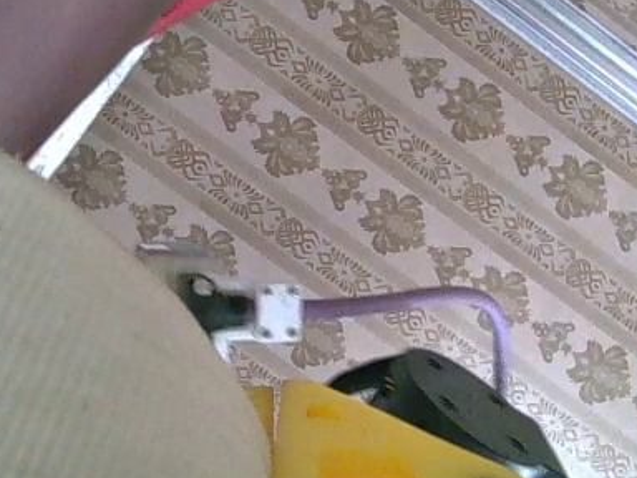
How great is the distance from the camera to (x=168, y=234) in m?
0.635

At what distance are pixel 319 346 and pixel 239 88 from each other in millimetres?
270

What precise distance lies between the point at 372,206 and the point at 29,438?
62.4 centimetres

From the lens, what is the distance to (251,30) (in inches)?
24.83

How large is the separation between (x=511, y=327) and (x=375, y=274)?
153 millimetres

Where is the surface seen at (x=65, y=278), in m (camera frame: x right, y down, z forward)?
(-0.021, 0.003, 0.051)

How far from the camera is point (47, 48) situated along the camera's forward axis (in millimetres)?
126

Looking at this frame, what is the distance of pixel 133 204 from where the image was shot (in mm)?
627

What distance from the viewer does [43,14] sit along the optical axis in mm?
119

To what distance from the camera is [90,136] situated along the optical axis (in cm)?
61.5

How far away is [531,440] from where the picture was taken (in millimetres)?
240

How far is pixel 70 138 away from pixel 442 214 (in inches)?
14.58

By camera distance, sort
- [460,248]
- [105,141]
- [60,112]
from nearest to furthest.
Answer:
1. [60,112]
2. [105,141]
3. [460,248]

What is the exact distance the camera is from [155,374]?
5.5cm

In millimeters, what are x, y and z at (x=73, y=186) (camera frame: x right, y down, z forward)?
(-241, -51, 617)

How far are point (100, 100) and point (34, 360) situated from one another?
516mm

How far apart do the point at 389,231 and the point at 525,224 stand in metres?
0.142

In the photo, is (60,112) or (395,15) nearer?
(60,112)

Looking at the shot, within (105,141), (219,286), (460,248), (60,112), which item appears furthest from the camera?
(460,248)

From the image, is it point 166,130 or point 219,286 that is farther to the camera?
point 166,130

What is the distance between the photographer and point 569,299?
70.0 cm

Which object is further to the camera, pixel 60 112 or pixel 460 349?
pixel 460 349

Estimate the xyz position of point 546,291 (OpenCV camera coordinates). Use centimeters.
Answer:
(23.3, 5.2, 69.6)
